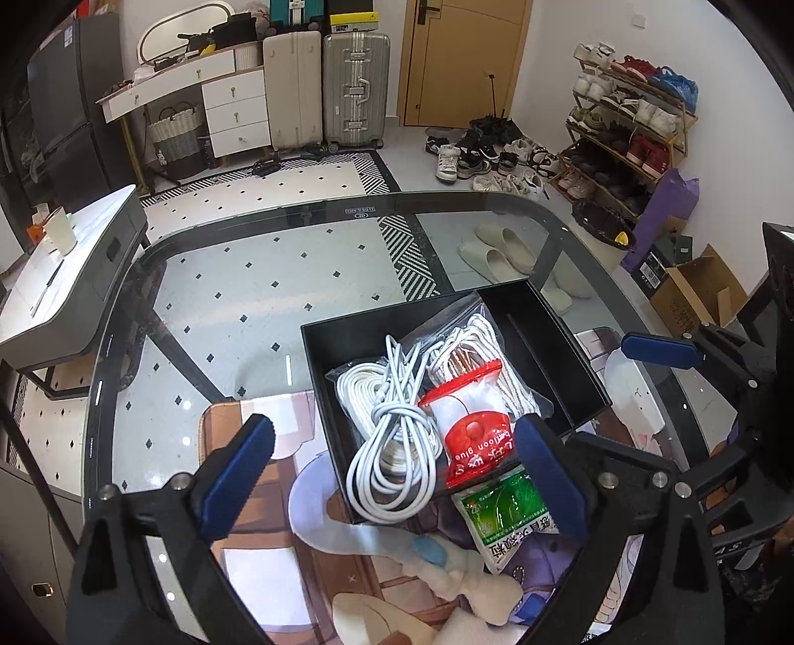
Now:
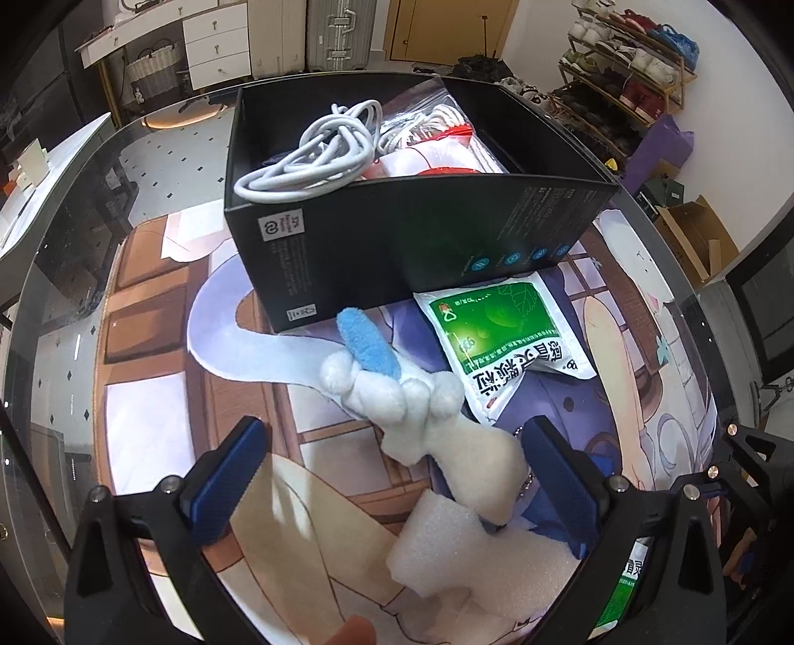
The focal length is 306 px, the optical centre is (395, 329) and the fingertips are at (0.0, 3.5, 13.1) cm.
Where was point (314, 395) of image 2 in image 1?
[389, 562]
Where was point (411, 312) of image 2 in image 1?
[449, 506]
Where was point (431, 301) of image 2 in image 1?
[462, 499]
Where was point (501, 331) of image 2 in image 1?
[509, 515]
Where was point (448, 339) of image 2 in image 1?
[473, 524]
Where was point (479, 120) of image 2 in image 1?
[505, 310]
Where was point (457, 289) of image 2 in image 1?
[480, 484]
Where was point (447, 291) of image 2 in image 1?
[473, 488]
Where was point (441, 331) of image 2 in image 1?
[469, 520]
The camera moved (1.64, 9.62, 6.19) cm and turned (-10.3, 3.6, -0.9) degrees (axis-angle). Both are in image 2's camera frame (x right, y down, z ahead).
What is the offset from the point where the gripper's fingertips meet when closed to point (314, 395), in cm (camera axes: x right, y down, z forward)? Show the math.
In image 1: (389, 562)
Lens distortion: too large to triangulate
Depth by eye ≈ 12.3 cm
Right of the camera ≈ -3.4 cm
Down from the camera ≈ 2.8 cm
Offset = (right, down, depth) - fingertips = (-3.4, 2.8, 12.3) - (0.0, 3.5, 13.1) = (-3.4, -0.7, -0.8) cm
Between the fingers? maybe
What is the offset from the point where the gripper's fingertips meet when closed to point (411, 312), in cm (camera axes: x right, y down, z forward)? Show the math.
In image 1: (449, 506)
Lens distortion: too large to triangulate
Depth by eye ≈ 14.7 cm
Right of the camera = (x - centre x) · depth / focal length = (411 - 395) · 14.7 / 306 = 0.8 cm
Down from the camera = (y - centre y) · depth / focal length = (312 - 329) · 14.7 / 306 = -0.8 cm
Offset = (right, down, depth) - fingertips = (0.8, -0.8, 14.7) - (0.0, 3.5, 13.1) = (0.8, -4.3, 1.6) cm
Between the fingers? no
